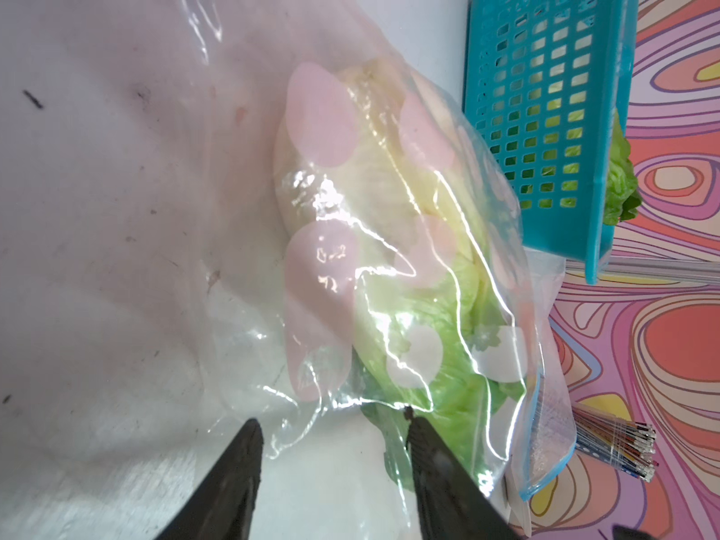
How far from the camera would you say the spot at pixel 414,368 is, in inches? 4.7 in
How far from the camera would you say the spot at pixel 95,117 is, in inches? 3.2 in
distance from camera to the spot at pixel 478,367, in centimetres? 13.4 cm
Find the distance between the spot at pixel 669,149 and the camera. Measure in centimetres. 54.2 cm
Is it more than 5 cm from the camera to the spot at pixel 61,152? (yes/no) Yes
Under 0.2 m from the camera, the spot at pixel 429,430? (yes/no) Yes
